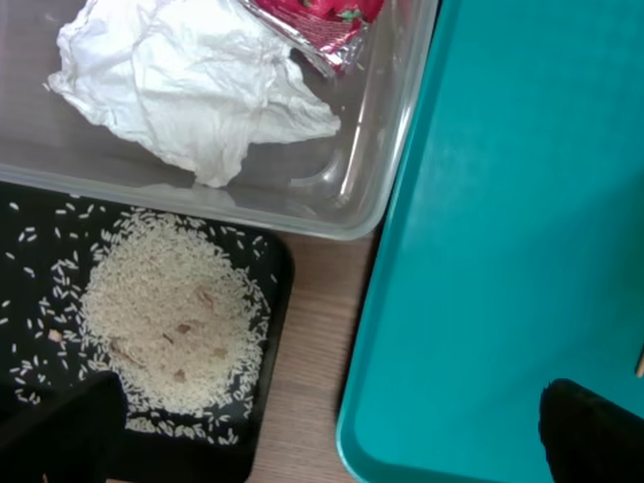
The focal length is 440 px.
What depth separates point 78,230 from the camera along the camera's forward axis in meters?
0.30

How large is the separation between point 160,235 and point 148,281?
1.32 inches

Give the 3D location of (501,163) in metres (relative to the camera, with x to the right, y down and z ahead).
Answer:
(0.127, -0.056, 0.305)

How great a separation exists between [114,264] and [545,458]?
36.3 cm

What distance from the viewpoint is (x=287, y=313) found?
320 mm

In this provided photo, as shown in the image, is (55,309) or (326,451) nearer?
(55,309)

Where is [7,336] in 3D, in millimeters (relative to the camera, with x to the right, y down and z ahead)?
(-224, 67, 314)

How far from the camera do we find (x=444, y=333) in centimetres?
32.4

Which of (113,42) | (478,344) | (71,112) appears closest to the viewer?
(113,42)

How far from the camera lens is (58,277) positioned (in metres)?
0.31

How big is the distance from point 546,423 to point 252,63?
0.24 metres

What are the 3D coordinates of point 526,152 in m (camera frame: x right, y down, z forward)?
(0.145, -0.063, 0.304)

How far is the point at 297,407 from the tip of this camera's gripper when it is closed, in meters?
0.26

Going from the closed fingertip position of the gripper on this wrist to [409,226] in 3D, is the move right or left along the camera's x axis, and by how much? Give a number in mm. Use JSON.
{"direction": "right", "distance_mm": 61}

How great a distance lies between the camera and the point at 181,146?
0.28m

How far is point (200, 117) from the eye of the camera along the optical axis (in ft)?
0.88

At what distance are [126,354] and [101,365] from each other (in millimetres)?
21

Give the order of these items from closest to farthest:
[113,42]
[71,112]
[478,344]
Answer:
1. [113,42]
2. [71,112]
3. [478,344]

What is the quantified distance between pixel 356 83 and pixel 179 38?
4.42 inches

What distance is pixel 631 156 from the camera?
0.31 meters

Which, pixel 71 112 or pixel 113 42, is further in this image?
pixel 71 112

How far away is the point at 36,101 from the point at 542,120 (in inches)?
13.52

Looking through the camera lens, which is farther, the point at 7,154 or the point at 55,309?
the point at 55,309

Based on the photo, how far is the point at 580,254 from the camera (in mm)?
317

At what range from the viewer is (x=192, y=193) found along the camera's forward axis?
0.25 meters

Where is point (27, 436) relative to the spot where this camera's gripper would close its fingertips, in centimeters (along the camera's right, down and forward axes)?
(-4.7, -0.4, -2.8)

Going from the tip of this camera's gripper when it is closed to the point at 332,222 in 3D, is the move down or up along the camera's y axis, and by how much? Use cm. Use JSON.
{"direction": "up", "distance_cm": 4.4}
